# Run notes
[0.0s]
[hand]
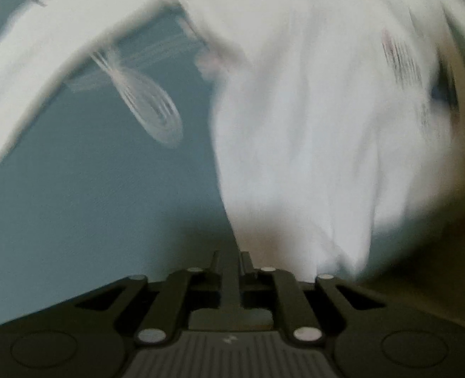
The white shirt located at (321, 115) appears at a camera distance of 25 centimeters.
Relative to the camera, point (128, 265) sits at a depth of 22 centimeters.
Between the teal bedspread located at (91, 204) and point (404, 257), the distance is 36 centimeters.
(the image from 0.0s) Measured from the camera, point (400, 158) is 27 centimeters away.
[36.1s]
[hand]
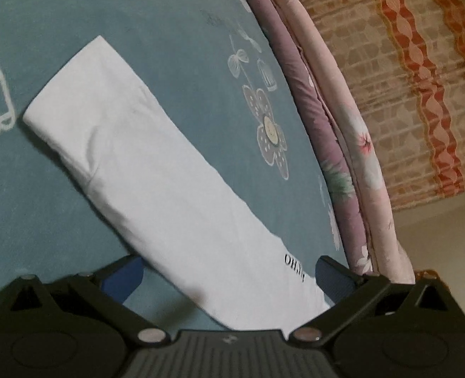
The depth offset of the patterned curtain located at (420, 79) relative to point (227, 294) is 165 centimeters.
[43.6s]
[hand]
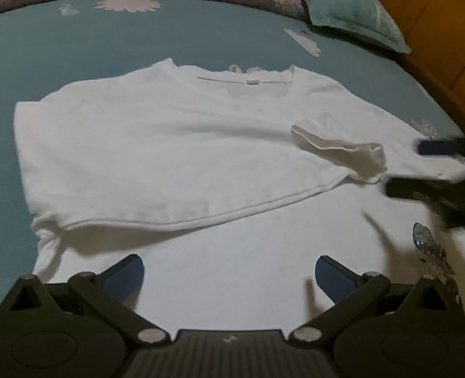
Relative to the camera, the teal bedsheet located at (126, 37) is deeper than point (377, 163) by 8 centimeters.
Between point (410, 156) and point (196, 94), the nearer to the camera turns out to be point (196, 94).
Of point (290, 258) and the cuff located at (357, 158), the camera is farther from the cuff located at (357, 158).
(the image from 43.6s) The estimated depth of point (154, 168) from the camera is 19 centimeters.
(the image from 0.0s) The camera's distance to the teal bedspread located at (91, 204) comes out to 21 centimeters.
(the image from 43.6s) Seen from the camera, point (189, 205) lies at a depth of 18 centimeters.
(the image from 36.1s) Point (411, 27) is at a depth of 169 centimeters.
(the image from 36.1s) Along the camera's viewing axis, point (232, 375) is 5 centimeters out.
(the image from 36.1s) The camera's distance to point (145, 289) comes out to 13 centimeters.
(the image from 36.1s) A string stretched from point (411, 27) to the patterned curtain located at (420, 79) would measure 52 centimeters.
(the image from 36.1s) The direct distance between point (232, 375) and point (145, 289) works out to 10 centimeters.
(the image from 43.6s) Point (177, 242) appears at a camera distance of 17 centimeters.
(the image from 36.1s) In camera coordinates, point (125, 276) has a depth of 12 centimeters.
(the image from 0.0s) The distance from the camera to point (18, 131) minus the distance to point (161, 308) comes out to 12 centimeters.
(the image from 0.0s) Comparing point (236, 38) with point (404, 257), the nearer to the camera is point (236, 38).
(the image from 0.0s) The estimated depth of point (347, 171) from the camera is 25 centimeters.
